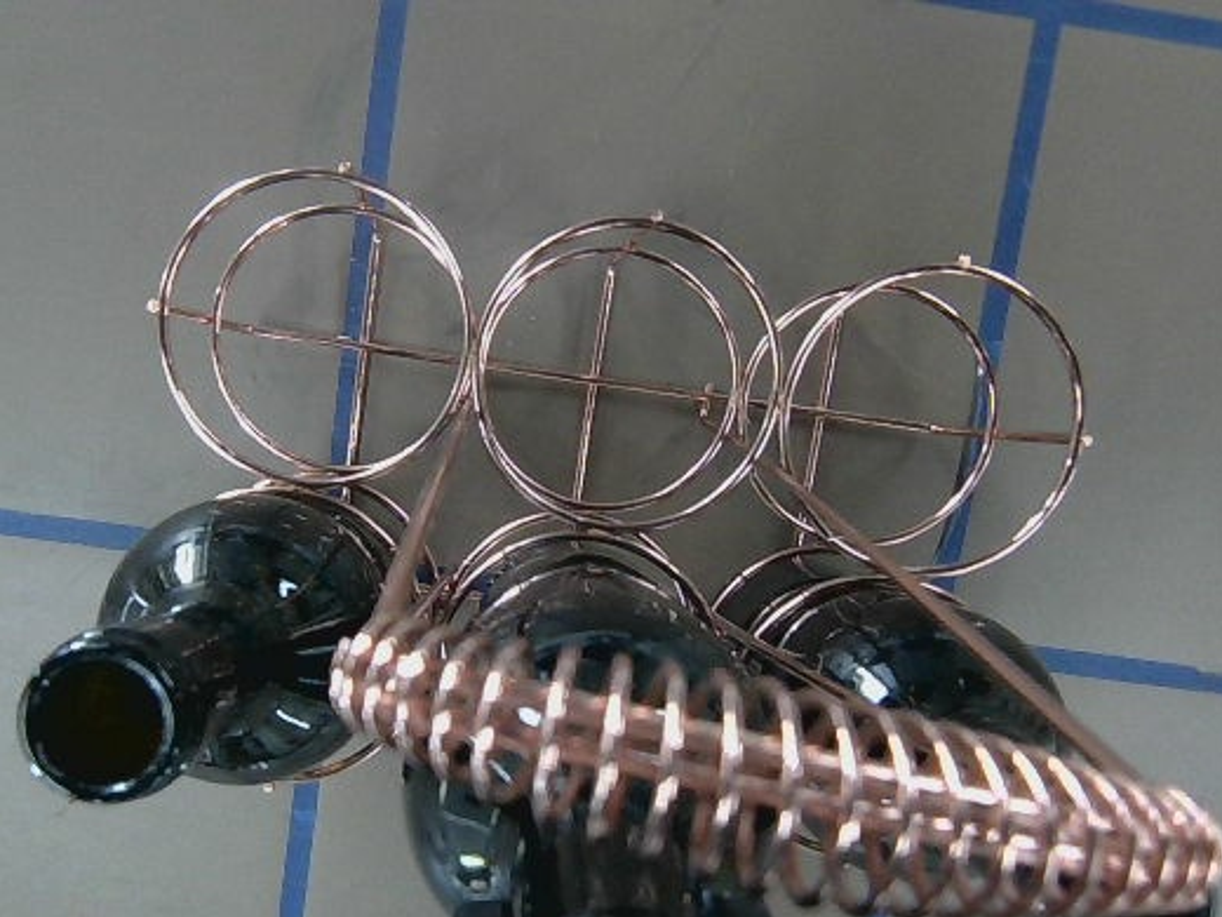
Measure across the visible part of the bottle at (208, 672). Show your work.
True span: about 6.6 cm
Edges: (187, 508), (222, 781)
Apparent span = sqrt((222 - 187)^2 + (781 - 508)^2) = 275 px
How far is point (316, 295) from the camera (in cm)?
40.7
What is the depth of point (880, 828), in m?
0.10
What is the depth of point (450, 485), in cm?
41.7
